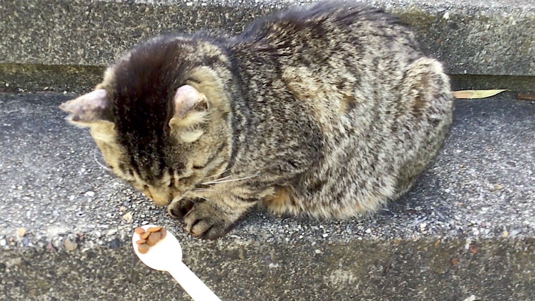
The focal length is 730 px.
Report the depth value at the white plastic spoon near (x=174, y=266). I need it in metres. Round it.
0.49
Find the distance between the yellow leaf fragment near (x=477, y=93) and the camera. I need it in metres. Round it.
0.73
